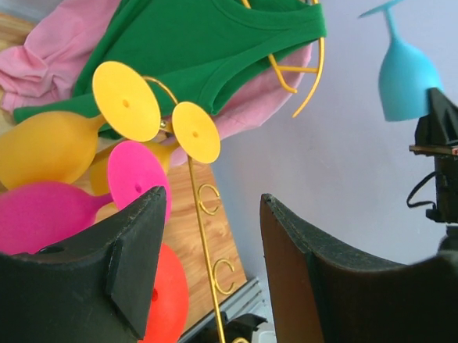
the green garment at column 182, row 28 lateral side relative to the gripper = left
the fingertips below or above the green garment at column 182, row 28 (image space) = below
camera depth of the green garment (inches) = 19
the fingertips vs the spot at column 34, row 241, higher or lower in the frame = higher
